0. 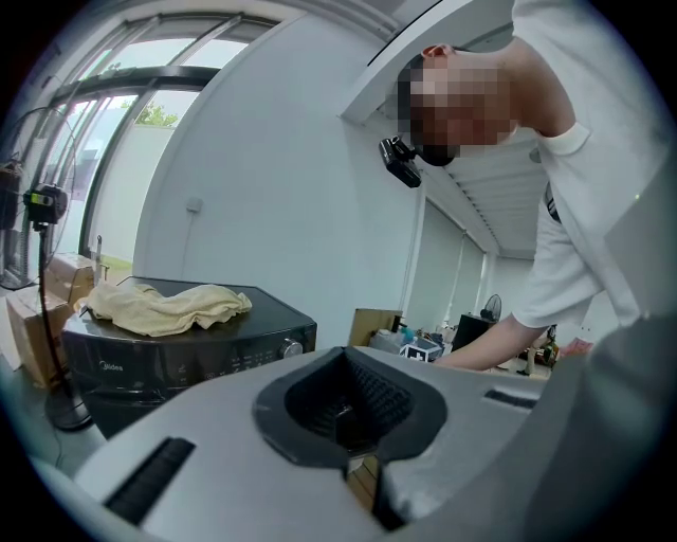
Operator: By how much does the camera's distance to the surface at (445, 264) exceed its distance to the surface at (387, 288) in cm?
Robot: My estimate is 86 cm.
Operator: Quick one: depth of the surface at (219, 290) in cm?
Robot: That's 32 cm.
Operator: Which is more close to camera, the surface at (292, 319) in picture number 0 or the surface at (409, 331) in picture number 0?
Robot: Going with the surface at (292, 319) in picture number 0.
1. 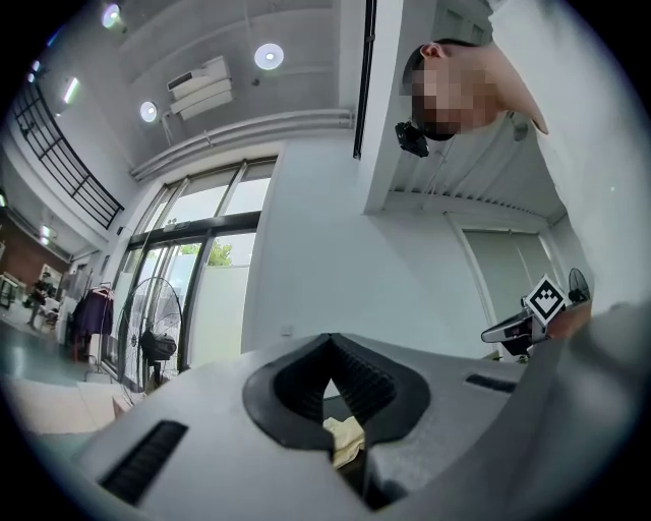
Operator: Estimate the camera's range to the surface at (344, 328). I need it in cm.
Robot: The surface at (344, 328) sits about 114 cm away.
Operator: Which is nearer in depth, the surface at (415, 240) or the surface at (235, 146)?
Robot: Should be the surface at (415, 240).
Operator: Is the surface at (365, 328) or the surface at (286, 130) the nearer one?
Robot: That's the surface at (365, 328).
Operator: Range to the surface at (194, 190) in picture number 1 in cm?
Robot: The camera is 265 cm from the surface at (194, 190) in picture number 1.
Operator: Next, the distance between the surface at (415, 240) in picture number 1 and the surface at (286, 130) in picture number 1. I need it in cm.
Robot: About 332 cm, straight-line.
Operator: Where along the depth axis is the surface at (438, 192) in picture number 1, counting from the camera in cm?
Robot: I'd estimate 172 cm.
